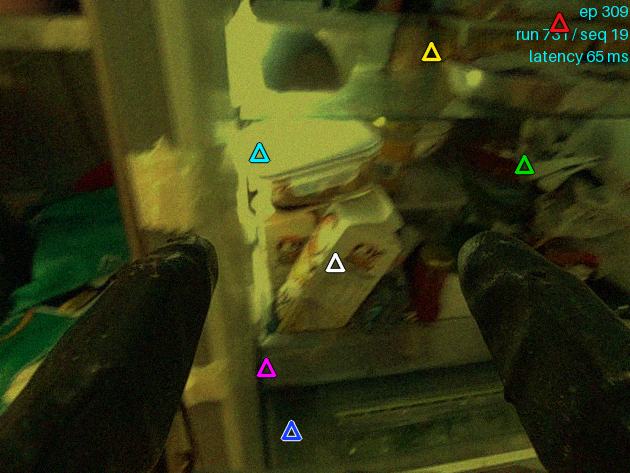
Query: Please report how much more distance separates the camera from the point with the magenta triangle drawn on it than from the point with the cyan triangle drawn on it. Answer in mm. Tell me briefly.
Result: Around 101 mm deeper.
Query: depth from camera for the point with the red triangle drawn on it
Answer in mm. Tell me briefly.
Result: About 430 mm.
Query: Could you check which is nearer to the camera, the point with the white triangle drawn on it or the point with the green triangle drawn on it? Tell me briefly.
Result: That's the point with the white triangle drawn on it.
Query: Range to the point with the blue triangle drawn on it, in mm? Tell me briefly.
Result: Estimated at 490 mm.
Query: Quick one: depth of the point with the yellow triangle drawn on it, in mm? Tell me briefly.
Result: Roughly 497 mm from the viewpoint.
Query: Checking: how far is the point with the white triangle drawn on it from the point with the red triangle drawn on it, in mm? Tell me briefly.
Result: That's roughly 354 mm.
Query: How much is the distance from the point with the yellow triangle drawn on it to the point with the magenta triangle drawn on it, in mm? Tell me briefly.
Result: I'd say 438 mm.
